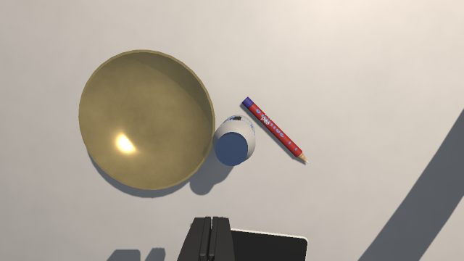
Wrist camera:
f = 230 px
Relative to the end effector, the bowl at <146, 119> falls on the left.
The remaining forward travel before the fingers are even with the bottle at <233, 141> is 0.111 m.
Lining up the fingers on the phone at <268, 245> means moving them 0.060 m to the right and 0.207 m down.
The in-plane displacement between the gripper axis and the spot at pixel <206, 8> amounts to 0.028 m to the left and 0.105 m up.
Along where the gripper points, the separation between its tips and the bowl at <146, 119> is 0.225 m.
